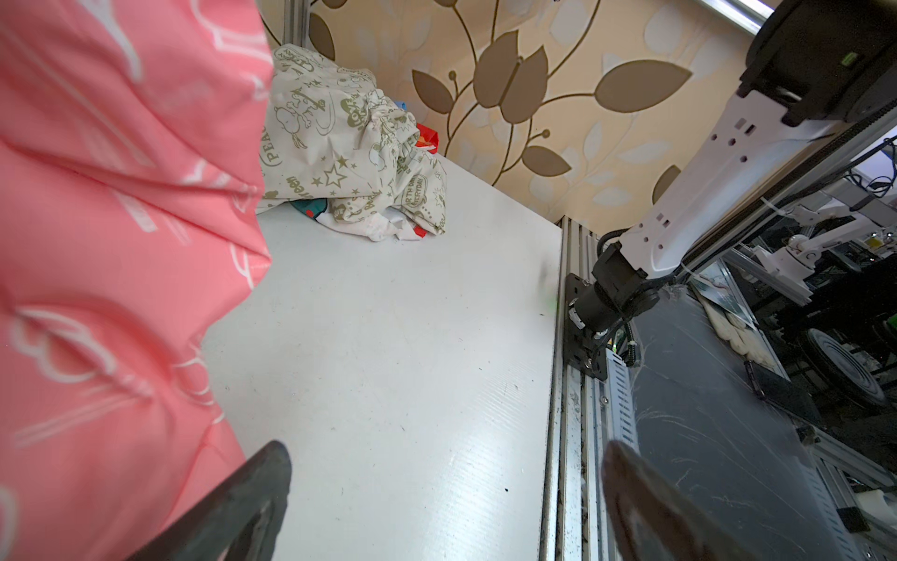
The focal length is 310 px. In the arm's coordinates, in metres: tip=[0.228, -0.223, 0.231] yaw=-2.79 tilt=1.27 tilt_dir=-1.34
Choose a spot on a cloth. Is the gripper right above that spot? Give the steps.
Cloth: pixel (338, 150)
Spot straight below the gripper: (345, 555)
Offset right in the picture: about -0.094 m
Offset up in the picture: about 0.330 m
Picture right, in the arm's axes = (cos(yaw), sin(yaw)) = (cos(-2.79), sin(-2.79)) = (-0.939, -0.344)
Picture up, in the arm's axes = (-sin(yaw), cos(yaw)) = (0.344, -0.939)
Move = offset right * picture right + offset up * picture up = -0.094 * (-0.939, -0.344) + 0.330 * (0.344, -0.939) = (0.202, -0.278) m
New position = tip + move = (0.228, -0.223) + (0.202, -0.278) = (0.430, -0.501) m
Distance to move = sqrt(0.202^2 + (-0.278)^2) = 0.344 m
Lined up (within 0.02 m)? 0.344 >= 0.02, so no
